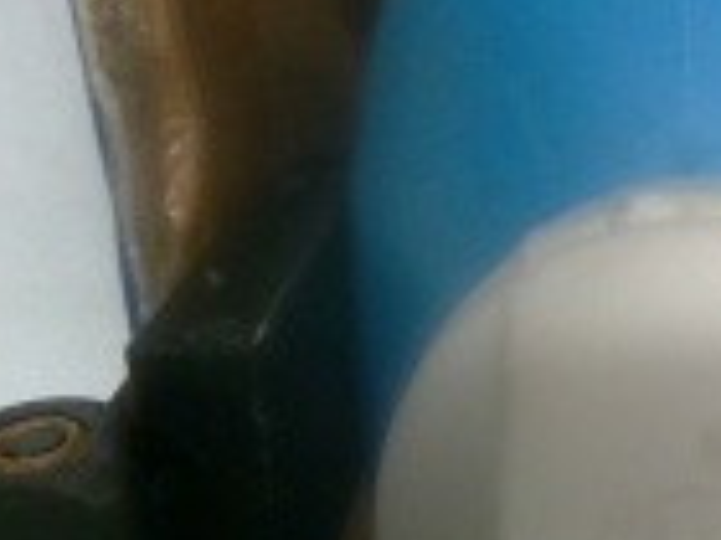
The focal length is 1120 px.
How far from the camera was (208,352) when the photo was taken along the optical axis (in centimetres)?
7.5

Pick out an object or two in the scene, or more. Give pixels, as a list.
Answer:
- white cap (702, 275)

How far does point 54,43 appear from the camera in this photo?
0.28m

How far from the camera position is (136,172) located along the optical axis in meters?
0.09

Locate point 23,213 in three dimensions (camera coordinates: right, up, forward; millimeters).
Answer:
(-80, 14, 291)

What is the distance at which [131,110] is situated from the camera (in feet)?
0.32

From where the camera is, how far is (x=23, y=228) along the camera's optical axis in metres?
0.29

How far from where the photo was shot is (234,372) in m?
0.07

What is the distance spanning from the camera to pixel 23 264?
295 mm

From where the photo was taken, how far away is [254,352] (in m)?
0.07

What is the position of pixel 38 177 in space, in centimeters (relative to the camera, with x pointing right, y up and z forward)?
(-7.6, 2.3, 28.7)
